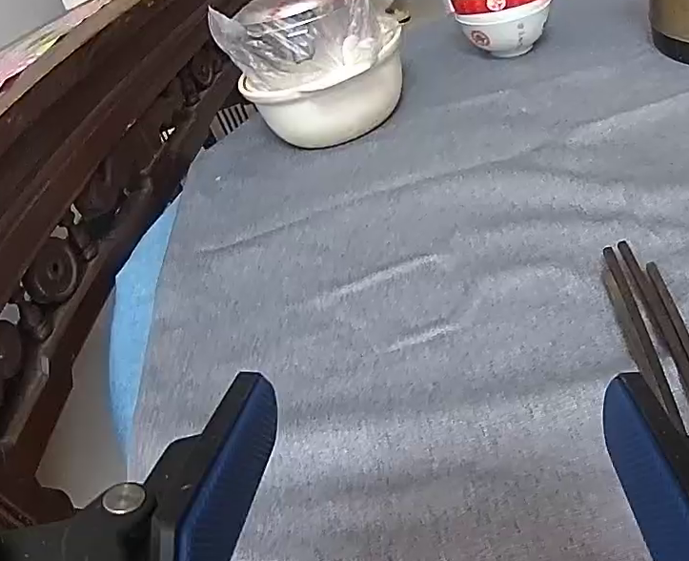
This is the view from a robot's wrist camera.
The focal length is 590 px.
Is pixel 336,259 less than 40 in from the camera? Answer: Yes.
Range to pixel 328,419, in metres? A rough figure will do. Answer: 0.35 m.
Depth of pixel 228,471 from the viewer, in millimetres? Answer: 91 mm.
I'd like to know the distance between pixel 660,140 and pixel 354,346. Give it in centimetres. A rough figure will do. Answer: 30 cm.
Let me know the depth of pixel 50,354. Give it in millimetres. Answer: 472 mm.
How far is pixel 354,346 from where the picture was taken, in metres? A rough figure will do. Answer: 0.39 m.
